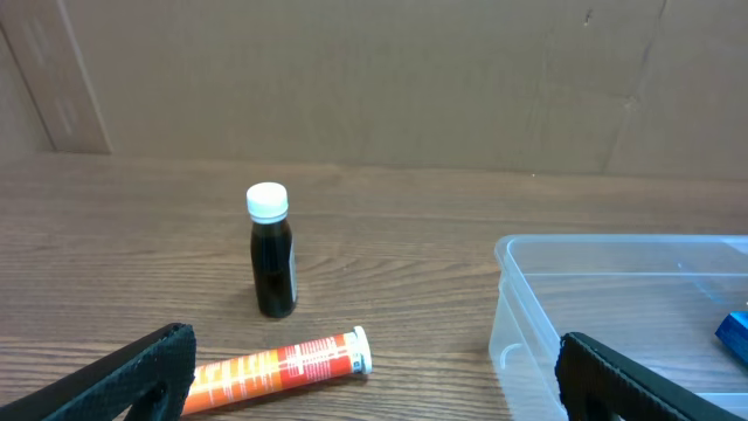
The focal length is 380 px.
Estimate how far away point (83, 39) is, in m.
0.53
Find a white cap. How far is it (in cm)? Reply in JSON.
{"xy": [265, 193], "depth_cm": 28.4}
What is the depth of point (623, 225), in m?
0.49
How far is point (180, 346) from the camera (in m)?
0.09
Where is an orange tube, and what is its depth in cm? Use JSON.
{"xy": [237, 379], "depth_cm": 24.6}
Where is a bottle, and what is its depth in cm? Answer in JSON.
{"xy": [274, 264], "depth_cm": 29.8}
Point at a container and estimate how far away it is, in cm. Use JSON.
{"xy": [645, 291], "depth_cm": 29.2}
